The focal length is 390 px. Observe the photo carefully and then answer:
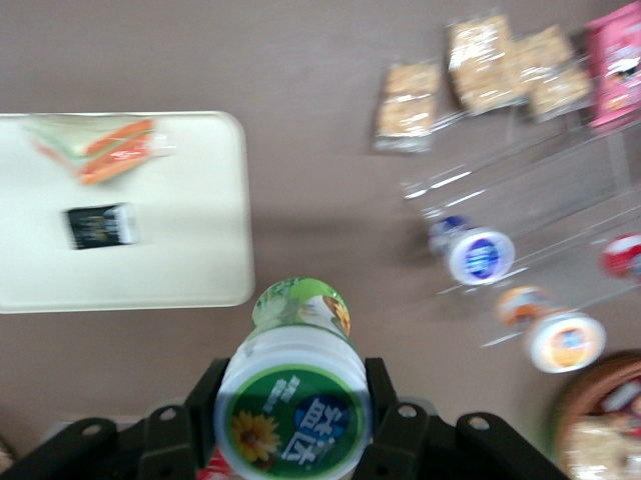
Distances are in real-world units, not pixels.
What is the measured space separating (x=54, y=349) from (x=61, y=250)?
159mm

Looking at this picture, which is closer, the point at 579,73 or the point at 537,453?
the point at 537,453

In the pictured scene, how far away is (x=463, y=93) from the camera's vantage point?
46.6 centimetres

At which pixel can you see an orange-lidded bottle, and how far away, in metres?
[566,342], 0.338 metres

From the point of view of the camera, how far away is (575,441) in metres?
0.61

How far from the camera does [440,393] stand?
62.0cm

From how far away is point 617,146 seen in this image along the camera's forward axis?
525mm

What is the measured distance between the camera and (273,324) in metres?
0.14

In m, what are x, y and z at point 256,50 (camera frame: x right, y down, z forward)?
(-0.083, -0.234, 0.471)

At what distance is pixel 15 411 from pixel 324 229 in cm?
55.2

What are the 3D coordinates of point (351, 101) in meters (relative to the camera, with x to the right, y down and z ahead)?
(0.033, -0.178, 0.492)

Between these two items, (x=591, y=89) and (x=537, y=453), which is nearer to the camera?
(x=537, y=453)

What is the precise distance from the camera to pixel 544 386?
628mm

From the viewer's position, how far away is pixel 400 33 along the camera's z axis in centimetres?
47.4

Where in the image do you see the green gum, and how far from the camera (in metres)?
(293, 395), 0.126 metres

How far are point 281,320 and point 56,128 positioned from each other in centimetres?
44.2

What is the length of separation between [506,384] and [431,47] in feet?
1.72

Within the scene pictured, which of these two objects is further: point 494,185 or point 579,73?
point 494,185

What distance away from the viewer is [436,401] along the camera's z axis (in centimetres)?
62.4
